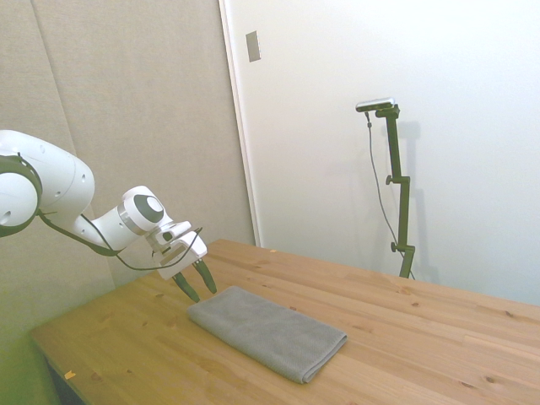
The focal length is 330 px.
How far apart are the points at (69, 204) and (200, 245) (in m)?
0.335
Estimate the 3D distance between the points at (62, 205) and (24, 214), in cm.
15.4
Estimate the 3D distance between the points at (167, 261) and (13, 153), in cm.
49.9
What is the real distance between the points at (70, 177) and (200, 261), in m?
0.396
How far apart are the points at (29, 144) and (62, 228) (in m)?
0.211
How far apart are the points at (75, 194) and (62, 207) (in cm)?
3.6
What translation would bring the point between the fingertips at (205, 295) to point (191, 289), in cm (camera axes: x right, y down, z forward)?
-4.5, -1.0, 2.4
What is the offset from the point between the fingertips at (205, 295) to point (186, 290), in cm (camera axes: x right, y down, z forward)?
-5.5, -0.9, 1.7
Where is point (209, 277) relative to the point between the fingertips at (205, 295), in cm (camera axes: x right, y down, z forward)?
1.7, -5.7, -2.9
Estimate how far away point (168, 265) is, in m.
0.924
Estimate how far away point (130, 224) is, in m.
0.785
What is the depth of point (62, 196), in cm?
57.0
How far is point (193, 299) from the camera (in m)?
0.933
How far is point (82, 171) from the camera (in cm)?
59.8
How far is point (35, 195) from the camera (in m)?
0.458
